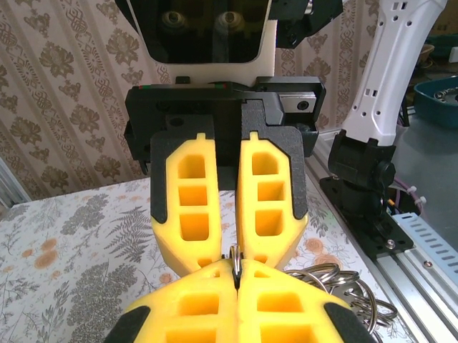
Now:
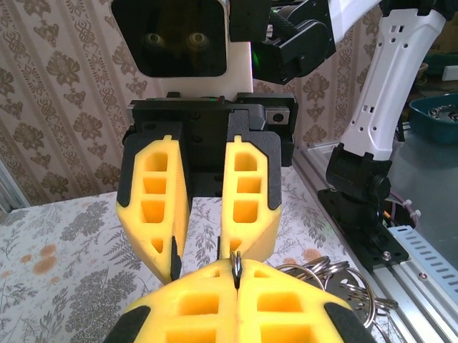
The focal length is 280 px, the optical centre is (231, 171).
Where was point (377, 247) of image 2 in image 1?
[381, 235]
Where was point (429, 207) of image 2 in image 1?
[435, 193]
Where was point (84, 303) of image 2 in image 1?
[85, 296]
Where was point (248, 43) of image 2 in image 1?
moved
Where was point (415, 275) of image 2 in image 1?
[420, 263]
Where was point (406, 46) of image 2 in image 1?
[409, 23]
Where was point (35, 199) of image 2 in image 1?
[36, 194]
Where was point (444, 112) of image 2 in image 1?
[450, 95]
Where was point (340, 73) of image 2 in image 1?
[342, 57]
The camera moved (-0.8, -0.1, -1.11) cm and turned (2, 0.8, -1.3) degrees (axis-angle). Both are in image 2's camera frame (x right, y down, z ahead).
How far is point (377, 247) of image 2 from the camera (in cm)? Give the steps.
Match in image 1: (381, 235)
Lens distortion: small
With the camera's turn undone = (381, 235) rotated by (-2, -0.8, 1.3) degrees = (376, 248)
Disparity in x = 376 - 377 = -1 px, too small to triangulate
Depth by eye ~ 43.6 cm
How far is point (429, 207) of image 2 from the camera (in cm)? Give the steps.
Match in image 1: (435, 193)
Lens distortion: small
With the camera's turn undone = (435, 193) rotated by (-2, -0.8, 1.3) degrees = (429, 207)
Disparity in x = 429 - 429 = 0 px, too small to triangulate
Depth by eye ~ 51.0 cm
